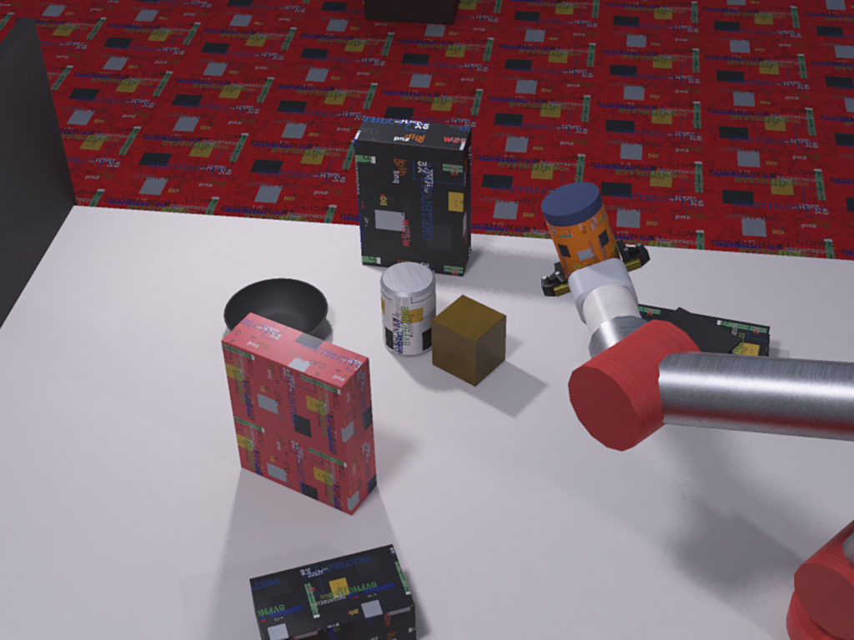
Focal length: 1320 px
closest between the box at (302, 412) and the can at (408, 307): The box.
the can at (408, 307) → the box at (302, 412) length: 0.3 m.
direct distance the bottle at (579, 227)–the spot at pixel (585, 172): 2.1 m.
depth margin the spot at pixel (71, 77) over the spot at pixel (364, 405): 2.4 m.
depth reading for the bottle at (579, 227): 1.4 m.
